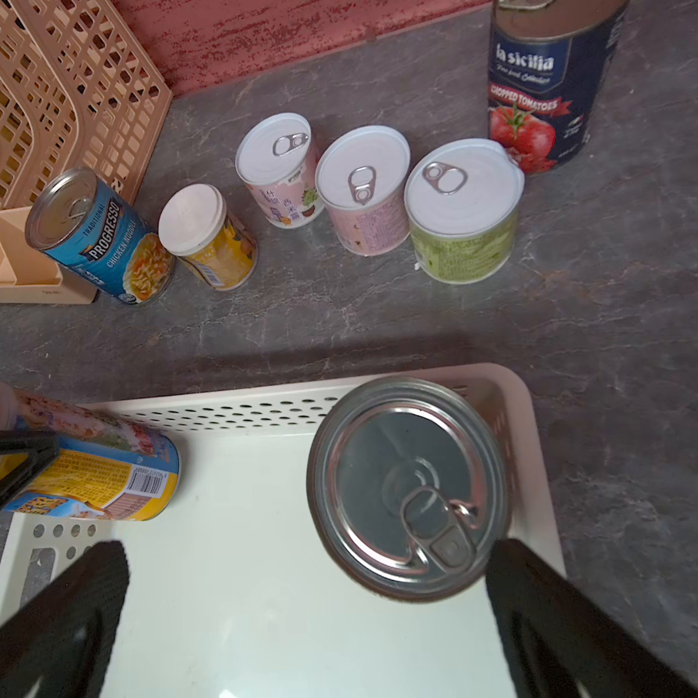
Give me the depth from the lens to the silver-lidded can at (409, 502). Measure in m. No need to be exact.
Roughly 0.17 metres.

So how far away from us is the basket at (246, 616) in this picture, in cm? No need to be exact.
Roughly 28 centimetres.

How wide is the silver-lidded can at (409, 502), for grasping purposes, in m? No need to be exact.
Roughly 0.08 metres.

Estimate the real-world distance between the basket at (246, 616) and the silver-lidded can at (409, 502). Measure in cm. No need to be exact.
Roughly 18 centimetres.

